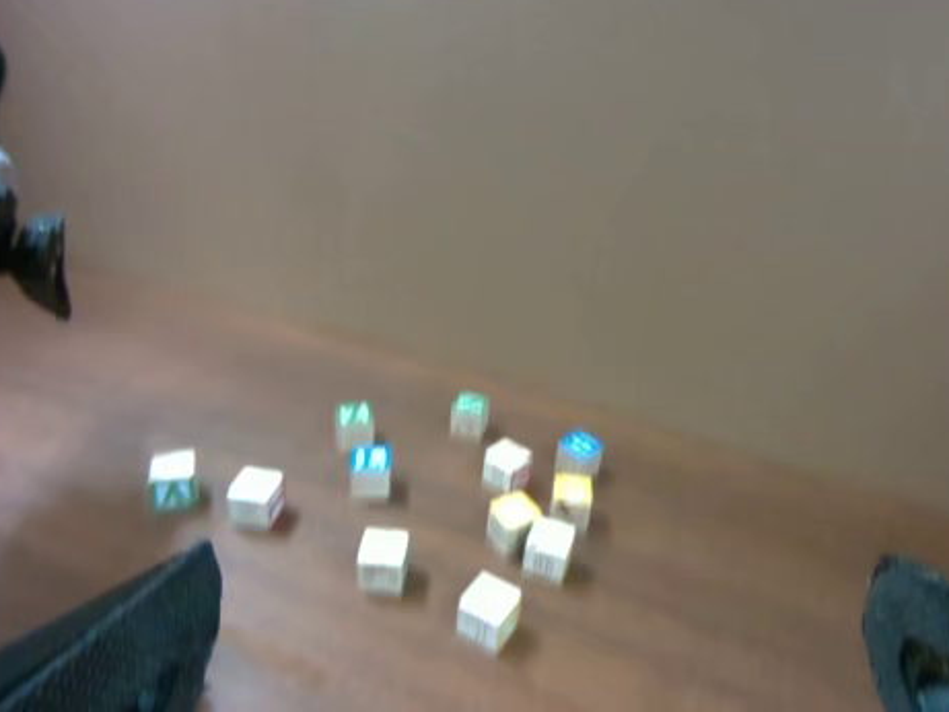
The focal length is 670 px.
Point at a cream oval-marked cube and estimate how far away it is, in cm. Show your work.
Position in the image: (493, 597)
Endpoints: (473, 643), (504, 580)
Span in the image = sqrt((504 - 473)^2 + (643 - 580)^2) = 70 px
Actual span ≈ 4.2 cm
Distance = focal length * actual span / span in the image = 670 * 4.2 / 70 = 40.2 cm
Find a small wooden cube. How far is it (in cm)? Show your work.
Position in the image: (381, 550)
Endpoints: (383, 529), (383, 595)
Span in the image = 595 - 529 = 66 px
Actual span ≈ 4.3 cm
Distance = focal length * actual span / span in the image = 670 * 4.3 / 66 = 43.7 cm
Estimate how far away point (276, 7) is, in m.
0.662
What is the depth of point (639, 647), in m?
0.434
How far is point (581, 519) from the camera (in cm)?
52.5
